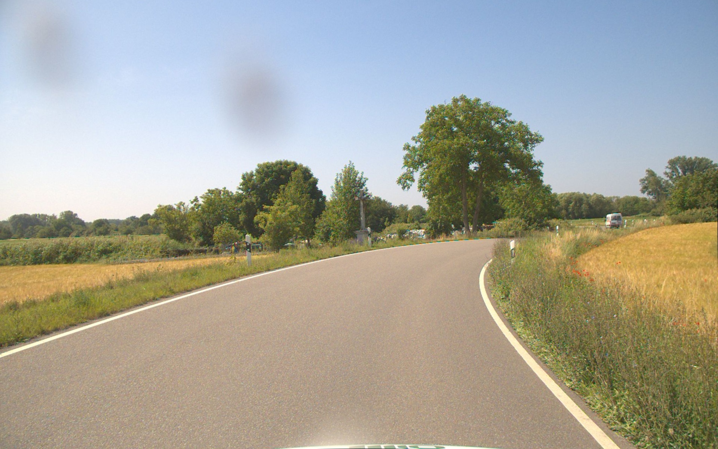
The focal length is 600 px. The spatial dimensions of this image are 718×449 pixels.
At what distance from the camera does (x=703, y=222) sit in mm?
63059

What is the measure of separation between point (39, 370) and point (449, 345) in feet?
14.9

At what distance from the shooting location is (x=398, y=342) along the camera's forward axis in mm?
7666

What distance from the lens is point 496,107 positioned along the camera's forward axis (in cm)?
5473

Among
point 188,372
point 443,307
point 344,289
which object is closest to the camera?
point 188,372

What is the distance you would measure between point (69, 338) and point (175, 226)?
68.2 meters

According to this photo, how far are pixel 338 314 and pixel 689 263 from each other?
59.6ft

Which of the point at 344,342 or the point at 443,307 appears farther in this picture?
the point at 443,307

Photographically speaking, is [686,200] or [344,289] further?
[686,200]

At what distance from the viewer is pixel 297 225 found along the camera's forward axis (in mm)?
37905

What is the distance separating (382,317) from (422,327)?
1.04 meters

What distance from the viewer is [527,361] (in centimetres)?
684

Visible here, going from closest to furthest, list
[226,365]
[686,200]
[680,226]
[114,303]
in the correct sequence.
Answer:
[226,365], [114,303], [680,226], [686,200]

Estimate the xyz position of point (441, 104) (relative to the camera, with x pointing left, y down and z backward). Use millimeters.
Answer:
(-7071, -10148, -55565)

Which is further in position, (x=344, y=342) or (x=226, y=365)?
(x=344, y=342)

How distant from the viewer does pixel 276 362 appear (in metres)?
6.45

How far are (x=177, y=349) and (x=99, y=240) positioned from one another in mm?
64616

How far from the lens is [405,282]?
49.1 ft

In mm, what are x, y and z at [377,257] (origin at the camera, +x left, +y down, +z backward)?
(-496, 1378, -23495)

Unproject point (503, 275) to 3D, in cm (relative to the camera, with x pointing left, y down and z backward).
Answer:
(-314, 119, -1374)

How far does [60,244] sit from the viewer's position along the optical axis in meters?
64.3

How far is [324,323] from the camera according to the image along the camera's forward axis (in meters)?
8.96

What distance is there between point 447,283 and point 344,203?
84.2 feet
